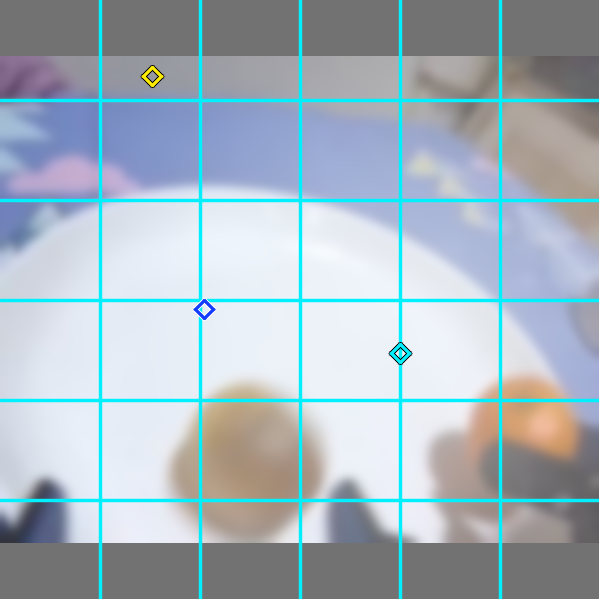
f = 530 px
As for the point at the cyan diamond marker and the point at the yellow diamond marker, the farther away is the point at the yellow diamond marker.
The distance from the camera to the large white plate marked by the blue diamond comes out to 24.4 centimetres.
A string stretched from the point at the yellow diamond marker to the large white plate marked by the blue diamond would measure 111.6 centimetres.
